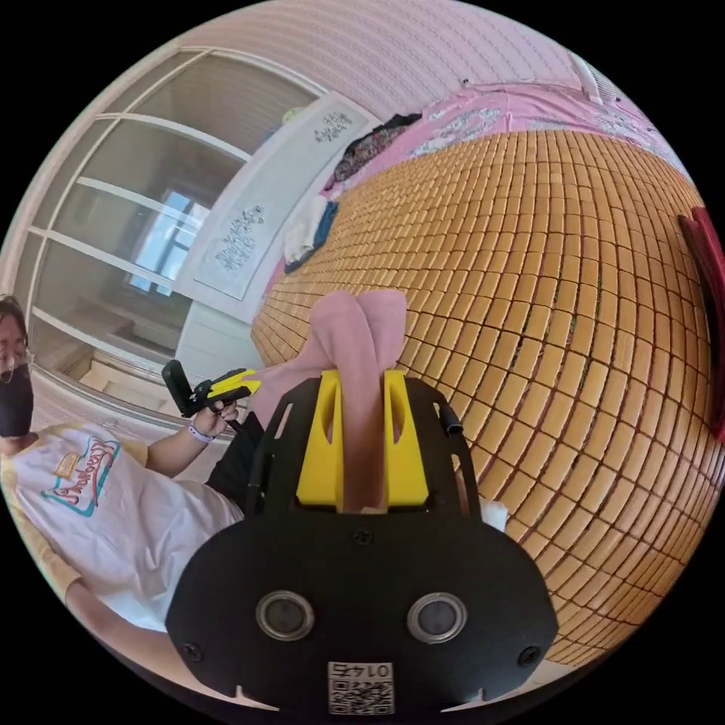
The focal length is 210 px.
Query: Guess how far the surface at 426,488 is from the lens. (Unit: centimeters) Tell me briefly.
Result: From the viewpoint of this photo, the surface at 426,488 is 6.0 cm away.
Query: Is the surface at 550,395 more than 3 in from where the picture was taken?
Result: Yep
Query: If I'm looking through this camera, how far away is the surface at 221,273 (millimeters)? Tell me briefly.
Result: The distance from the camera to the surface at 221,273 is 1016 mm.
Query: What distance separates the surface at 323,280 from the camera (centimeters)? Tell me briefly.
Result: Along the camera's viewing axis, the surface at 323,280 is 50.2 cm out.
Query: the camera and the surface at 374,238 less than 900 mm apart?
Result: Yep
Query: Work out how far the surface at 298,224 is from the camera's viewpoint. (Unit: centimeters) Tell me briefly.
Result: The camera is separated from the surface at 298,224 by 67.8 cm.
